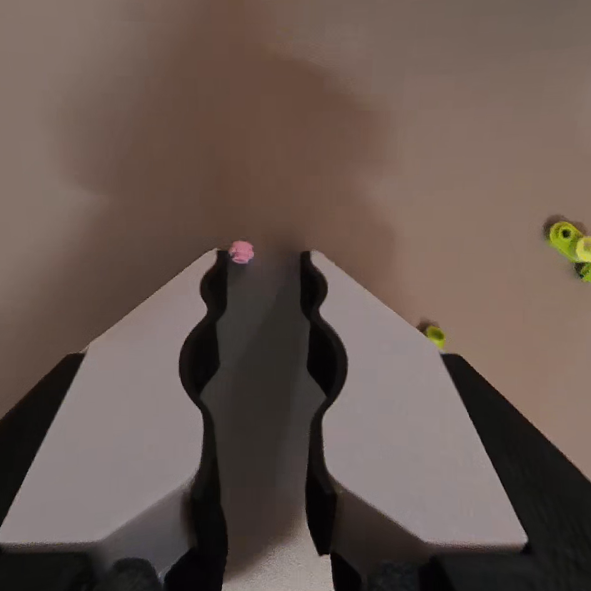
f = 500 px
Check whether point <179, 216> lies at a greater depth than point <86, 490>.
yes
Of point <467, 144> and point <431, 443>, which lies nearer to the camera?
point <431, 443>
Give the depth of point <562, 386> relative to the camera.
17.0 centimeters
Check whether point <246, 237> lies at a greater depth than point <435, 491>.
yes
